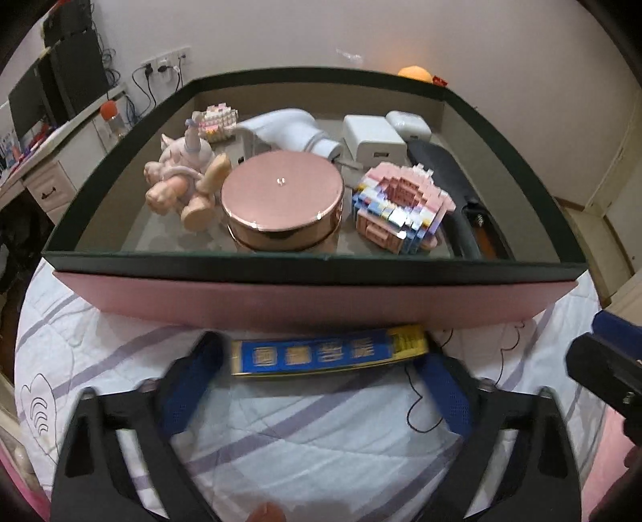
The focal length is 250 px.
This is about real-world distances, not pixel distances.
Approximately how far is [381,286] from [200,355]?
0.074m

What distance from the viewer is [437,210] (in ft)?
0.381

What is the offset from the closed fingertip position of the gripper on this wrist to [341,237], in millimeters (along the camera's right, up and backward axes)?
(15, 50, -6)

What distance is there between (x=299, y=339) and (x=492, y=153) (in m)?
0.195

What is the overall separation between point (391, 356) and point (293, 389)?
4.4 centimetres

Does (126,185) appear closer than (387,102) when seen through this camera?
Yes

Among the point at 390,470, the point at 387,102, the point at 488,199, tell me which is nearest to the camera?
the point at 390,470

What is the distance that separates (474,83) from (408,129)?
1162 mm

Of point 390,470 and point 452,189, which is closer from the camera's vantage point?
point 390,470

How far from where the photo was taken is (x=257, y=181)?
0.084 metres

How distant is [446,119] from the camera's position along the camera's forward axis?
0.206 metres

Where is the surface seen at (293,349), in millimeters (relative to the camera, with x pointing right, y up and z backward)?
(-8, -33, -92)

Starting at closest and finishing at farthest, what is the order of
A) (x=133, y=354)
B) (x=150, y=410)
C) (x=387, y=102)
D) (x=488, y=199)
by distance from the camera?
(x=150, y=410) → (x=133, y=354) → (x=488, y=199) → (x=387, y=102)

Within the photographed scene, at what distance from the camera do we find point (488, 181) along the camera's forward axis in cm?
15.4

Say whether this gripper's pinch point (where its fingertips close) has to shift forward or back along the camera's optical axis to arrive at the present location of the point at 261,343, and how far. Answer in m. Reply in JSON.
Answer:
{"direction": "back", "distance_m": 0.037}

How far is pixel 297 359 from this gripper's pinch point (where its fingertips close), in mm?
41

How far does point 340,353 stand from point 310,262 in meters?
0.045

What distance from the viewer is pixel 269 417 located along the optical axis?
3.51 inches

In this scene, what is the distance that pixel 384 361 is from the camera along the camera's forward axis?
0.090m

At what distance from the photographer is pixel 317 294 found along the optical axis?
7.5 centimetres

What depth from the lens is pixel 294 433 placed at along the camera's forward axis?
86mm

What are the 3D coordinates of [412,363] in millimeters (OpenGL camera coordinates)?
(46, -46, -103)

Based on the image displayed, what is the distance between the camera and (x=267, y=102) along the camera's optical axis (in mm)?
217

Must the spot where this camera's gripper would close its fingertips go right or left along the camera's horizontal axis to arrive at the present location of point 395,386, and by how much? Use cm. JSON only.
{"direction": "right", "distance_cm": 3.6}

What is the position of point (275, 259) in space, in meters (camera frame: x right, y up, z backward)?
(-0.010, 0.001, -0.065)

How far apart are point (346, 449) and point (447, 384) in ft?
0.163

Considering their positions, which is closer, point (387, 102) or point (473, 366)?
point (473, 366)
